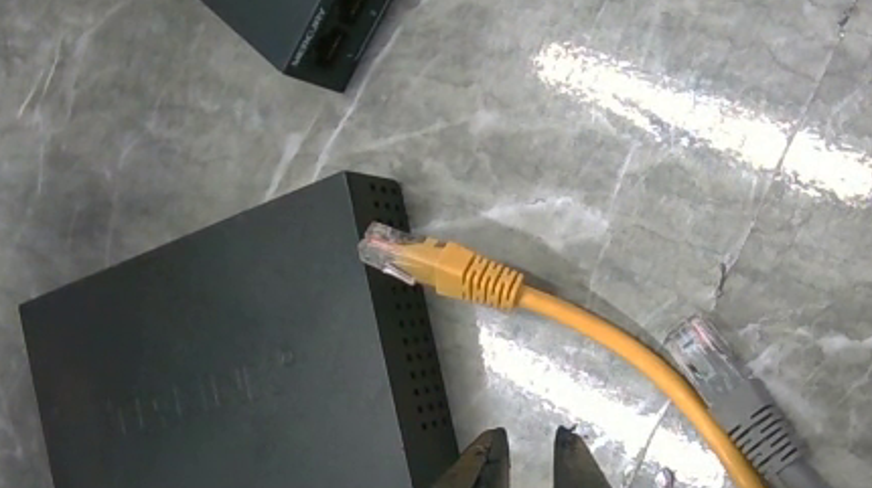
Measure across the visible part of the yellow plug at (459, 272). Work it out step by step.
True span ~ 4.4 cm
Edge pixels: (361, 242), (522, 292)
Span in pixels = sqrt((522 - 361)**2 + (292 - 242)**2) = 169 px
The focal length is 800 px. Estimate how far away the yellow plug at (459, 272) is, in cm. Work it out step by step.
Distance = focal length * true span / span in pixels = 800 * 4.4 / 169 = 20.8 cm
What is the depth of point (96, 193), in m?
0.302
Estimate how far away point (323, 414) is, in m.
0.227
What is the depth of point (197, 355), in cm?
24.7
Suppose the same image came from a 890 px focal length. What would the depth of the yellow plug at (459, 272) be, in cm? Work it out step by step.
Distance = focal length * true span / span in pixels = 890 * 4.4 / 169 = 23.2 cm
